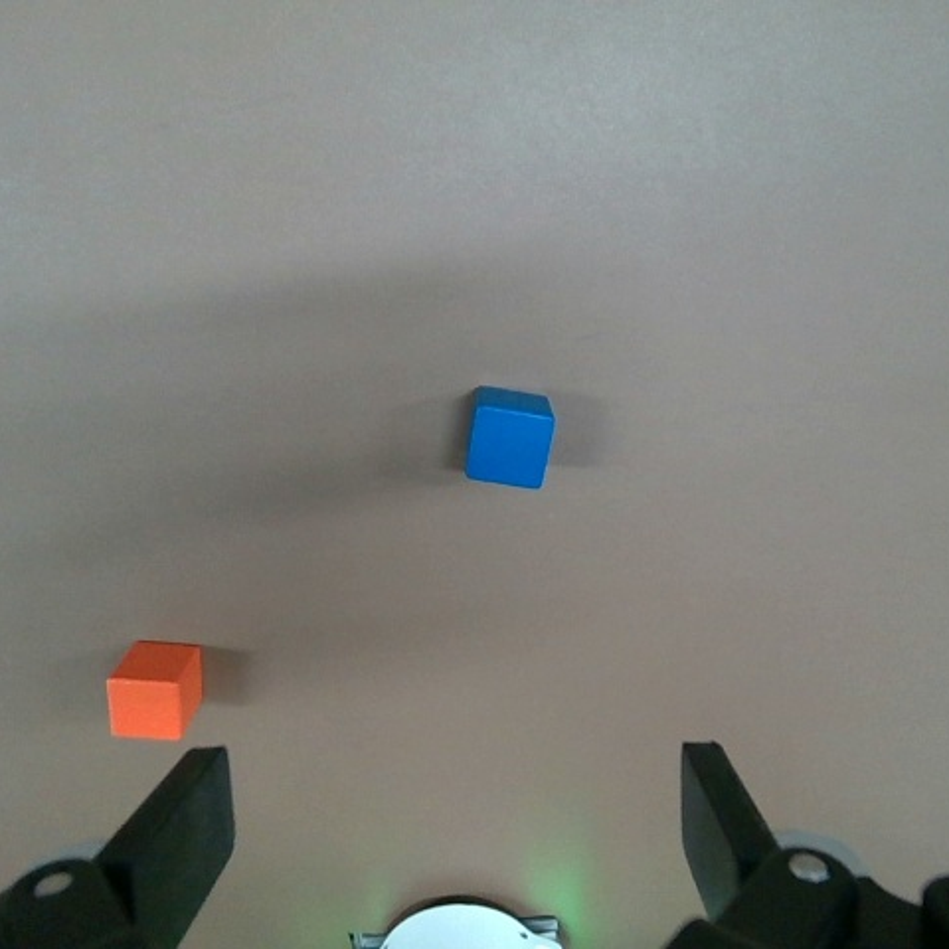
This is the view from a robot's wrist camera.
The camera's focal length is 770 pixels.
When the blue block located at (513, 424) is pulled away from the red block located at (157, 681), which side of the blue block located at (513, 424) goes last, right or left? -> left
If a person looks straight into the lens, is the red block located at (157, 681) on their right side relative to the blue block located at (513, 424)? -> yes
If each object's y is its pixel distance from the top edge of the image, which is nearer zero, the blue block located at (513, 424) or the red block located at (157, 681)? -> the blue block
